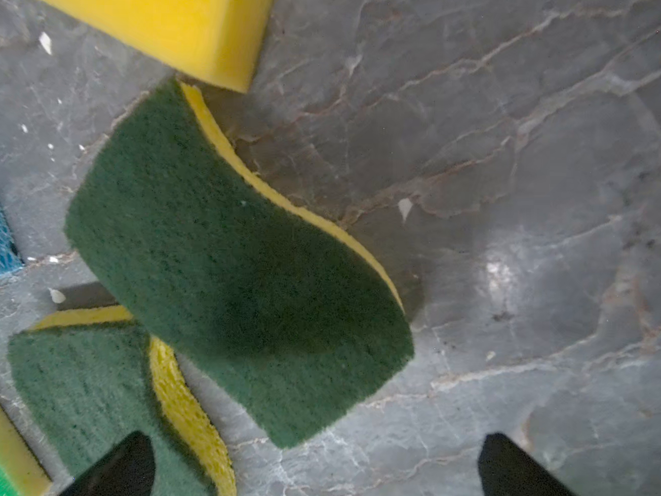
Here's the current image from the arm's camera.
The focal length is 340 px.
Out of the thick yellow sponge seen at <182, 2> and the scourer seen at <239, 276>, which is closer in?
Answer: the thick yellow sponge
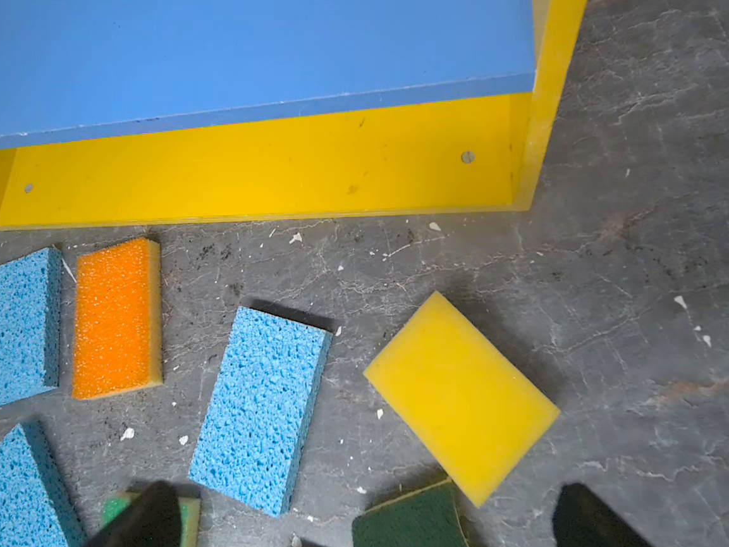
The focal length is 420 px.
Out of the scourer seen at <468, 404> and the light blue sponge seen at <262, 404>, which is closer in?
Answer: the scourer
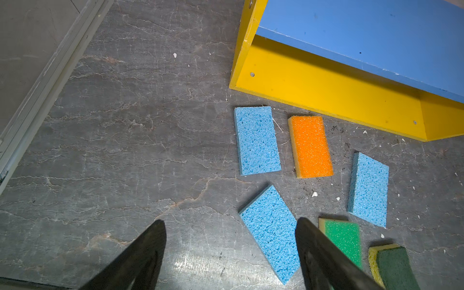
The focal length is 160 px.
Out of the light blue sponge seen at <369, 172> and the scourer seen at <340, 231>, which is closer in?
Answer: the scourer
